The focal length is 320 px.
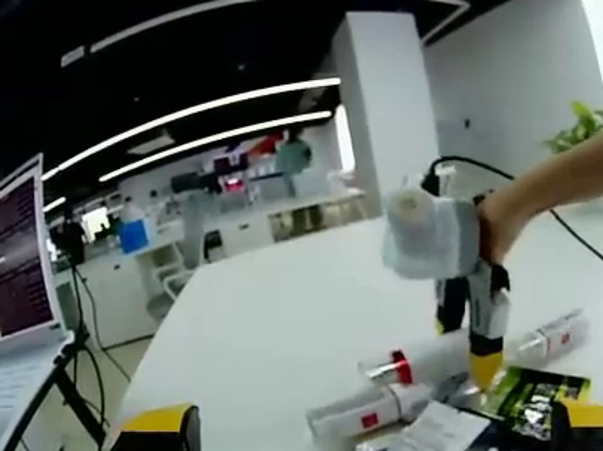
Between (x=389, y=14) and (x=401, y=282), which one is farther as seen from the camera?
(x=389, y=14)

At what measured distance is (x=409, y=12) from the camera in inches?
97.46

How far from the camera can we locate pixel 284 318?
530 millimetres

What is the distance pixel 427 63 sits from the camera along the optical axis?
318.2 centimetres

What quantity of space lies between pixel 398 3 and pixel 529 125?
162.9 centimetres

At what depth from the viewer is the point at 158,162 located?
17.419 feet

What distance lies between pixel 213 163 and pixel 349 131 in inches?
105.94

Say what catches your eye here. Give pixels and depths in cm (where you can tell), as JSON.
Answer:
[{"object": "open laptop", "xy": [2, 279]}, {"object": "large white table", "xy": [290, 310], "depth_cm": 55.7}, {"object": "white pillar", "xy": [382, 101], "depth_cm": 258.3}]

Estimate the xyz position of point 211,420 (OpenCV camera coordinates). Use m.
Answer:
(-0.115, 0.216, 0.303)

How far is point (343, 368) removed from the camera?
348 millimetres

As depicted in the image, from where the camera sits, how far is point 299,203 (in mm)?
2639

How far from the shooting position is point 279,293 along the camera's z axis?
0.655 meters

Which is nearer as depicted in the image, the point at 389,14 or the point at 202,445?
the point at 202,445

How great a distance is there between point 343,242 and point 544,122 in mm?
2261

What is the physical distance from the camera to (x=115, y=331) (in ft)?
7.630

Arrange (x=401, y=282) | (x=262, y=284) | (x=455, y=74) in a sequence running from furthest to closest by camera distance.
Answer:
(x=455, y=74) → (x=262, y=284) → (x=401, y=282)

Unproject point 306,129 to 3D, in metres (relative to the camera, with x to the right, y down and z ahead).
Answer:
(0.044, -1.703, 5.431)

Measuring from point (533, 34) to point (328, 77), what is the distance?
2878 millimetres
